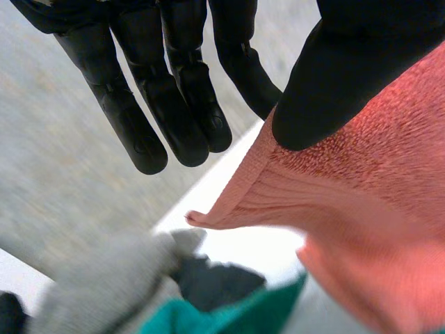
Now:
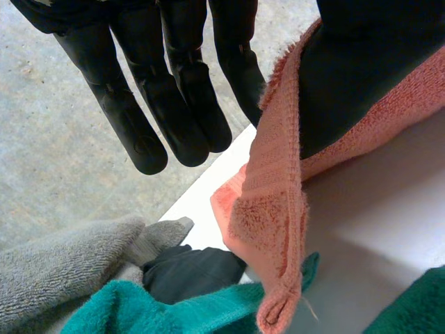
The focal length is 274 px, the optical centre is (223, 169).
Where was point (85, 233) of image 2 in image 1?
[131, 254]
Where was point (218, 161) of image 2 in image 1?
[220, 167]
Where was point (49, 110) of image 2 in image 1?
[63, 117]
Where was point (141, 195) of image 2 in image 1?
[148, 197]
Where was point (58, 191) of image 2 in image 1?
[70, 193]
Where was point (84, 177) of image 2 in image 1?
[95, 181]
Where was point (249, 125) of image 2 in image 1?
[248, 134]
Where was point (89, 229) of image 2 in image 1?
[133, 250]
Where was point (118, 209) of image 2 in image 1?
[126, 210]
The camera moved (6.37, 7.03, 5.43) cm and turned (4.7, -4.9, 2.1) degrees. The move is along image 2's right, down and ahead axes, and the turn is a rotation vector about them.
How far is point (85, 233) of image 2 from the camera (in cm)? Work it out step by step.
In image 1: (131, 254)
Lens distortion: small
Corrected for the turn = (131, 254) rotated by (-4.7, 4.9, -2.1) degrees = (158, 280)
Shift in x = 158 - 85 = 73 px
Pixels from centre = 158 - 223 = -65 px
Depth = (focal length * move right - pixels from centre * move ahead) / shift = (274 * 6.37 - (-65) * 5.43) / 73 = (1745.38 - (-352.95)) / 73 = 2098.33 / 73 = 28.7 cm
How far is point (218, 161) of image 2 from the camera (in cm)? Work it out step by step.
In image 1: (220, 167)
Lens distortion: small
Corrected for the turn = (220, 167) rotated by (-4.7, 4.9, -2.1) degrees = (244, 189)
Shift in y = 189 - 161 = 28 px
Pixels from centre = 189 - 169 = 20 px
Depth = (focal length * move down - pixels from centre * move ahead) / shift = (274 * 7.03 - 20 * 5.43) / 28 = (1926.22 - 108.6) / 28 = 1817.62 / 28 = 64.9 cm
